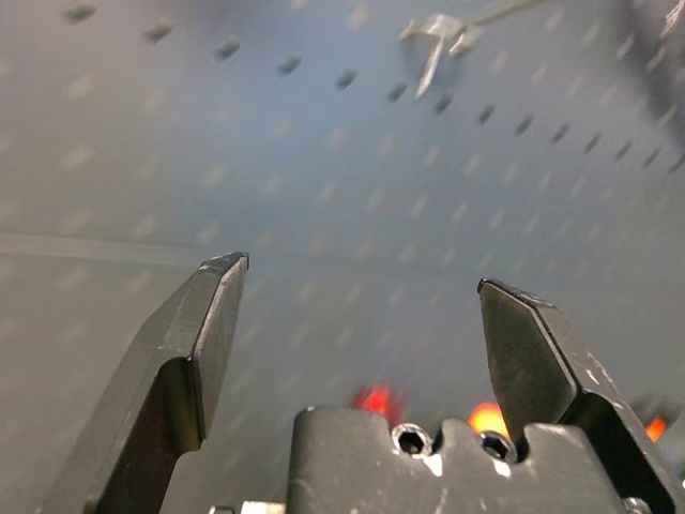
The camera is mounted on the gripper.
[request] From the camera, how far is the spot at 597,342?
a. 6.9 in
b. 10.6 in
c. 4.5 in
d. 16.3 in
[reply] b. 10.6 in
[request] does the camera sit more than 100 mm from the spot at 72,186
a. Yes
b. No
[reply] a. Yes
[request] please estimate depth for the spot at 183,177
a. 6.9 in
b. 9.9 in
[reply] a. 6.9 in
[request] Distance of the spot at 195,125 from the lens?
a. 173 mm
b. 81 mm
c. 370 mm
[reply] a. 173 mm
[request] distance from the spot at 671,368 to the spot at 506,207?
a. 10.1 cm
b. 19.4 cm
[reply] b. 19.4 cm
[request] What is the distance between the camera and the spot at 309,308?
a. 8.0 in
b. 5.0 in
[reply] a. 8.0 in
